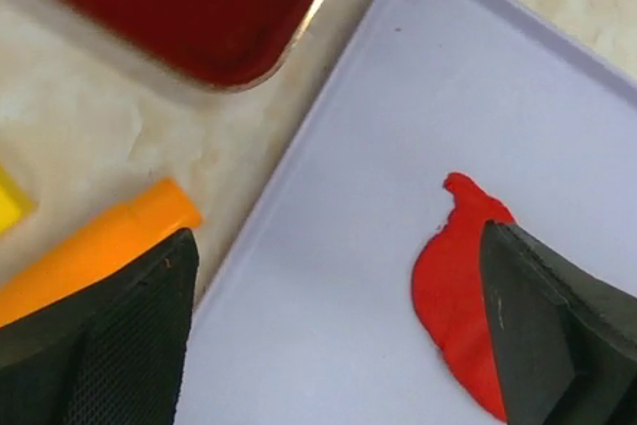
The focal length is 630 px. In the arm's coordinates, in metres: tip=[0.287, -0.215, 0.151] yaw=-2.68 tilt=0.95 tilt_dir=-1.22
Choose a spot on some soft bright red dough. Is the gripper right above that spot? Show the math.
Soft bright red dough: pixel (447, 282)
Spot straight below the gripper: (304, 222)
Error right in the picture ≈ 0.068 m
Error up in the picture ≈ -0.028 m
Picture right, in the arm's axes = (cos(yaw), sin(yaw)) = (cos(-2.68), sin(-2.68)) = (-0.895, -0.445)
Picture up, in the arm's axes = (-sin(yaw), cos(yaw)) = (0.445, -0.895)
Move = error right * picture right + error up * picture up = 0.068 * (-0.895, -0.445) + (-0.028) * (0.445, -0.895) = (-0.073, -0.005) m
Goal = tip + move = (0.287, -0.215) + (-0.073, -0.005) = (0.214, -0.220) m
Length of the move = sqrt((-0.073)^2 + (-0.005)^2) = 0.073 m
Lined up (within 0.02 m)? 0.073 >= 0.02, so no
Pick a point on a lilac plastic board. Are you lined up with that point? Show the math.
Lilac plastic board: pixel (327, 415)
Spot straight below the gripper: (304, 222)
Error right in the picture ≈ 0.011 m
Error up in the picture ≈ -0.087 m
Picture right, in the arm's axes = (cos(yaw), sin(yaw)) = (cos(-2.68), sin(-2.68)) = (-0.895, -0.445)
Picture up, in the arm's axes = (-sin(yaw), cos(yaw)) = (0.445, -0.895)
Move = error right * picture right + error up * picture up = 0.011 * (-0.895, -0.445) + (-0.087) * (0.445, -0.895) = (-0.049, 0.073) m
Goal = tip + move = (0.287, -0.215) + (-0.049, 0.073) = (0.238, -0.142) m
Length of the move = sqrt((-0.049)^2 + 0.073^2) = 0.088 m
Lined up (within 0.02 m)? 0.088 >= 0.02, so no
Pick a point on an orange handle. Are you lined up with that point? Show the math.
Orange handle: pixel (145, 220)
Spot straight below the gripper: (304, 222)
Error right in the picture ≈ -0.065 m
Error up in the picture ≈ 0.002 m
Picture right, in the arm's axes = (cos(yaw), sin(yaw)) = (cos(-2.68), sin(-2.68)) = (-0.895, -0.445)
Picture up, in the arm's axes = (-sin(yaw), cos(yaw)) = (0.445, -0.895)
Move = error right * picture right + error up * picture up = -0.065 * (-0.895, -0.445) + 0.002 * (0.445, -0.895) = (0.059, 0.027) m
Goal = tip + move = (0.287, -0.215) + (0.059, 0.027) = (0.346, -0.188) m
Length of the move = sqrt(0.059^2 + 0.027^2) = 0.065 m
Lined up (within 0.02 m)? 0.065 >= 0.02, so no
